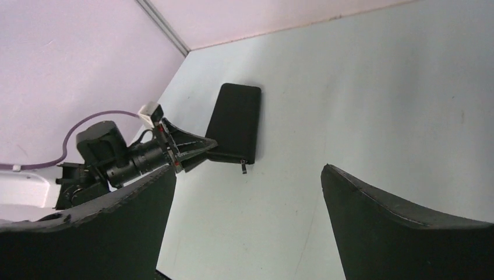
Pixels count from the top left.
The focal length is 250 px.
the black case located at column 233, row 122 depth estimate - 59 cm
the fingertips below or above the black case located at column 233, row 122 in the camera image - below
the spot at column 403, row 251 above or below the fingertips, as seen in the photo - below
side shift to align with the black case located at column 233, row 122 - 4 cm left
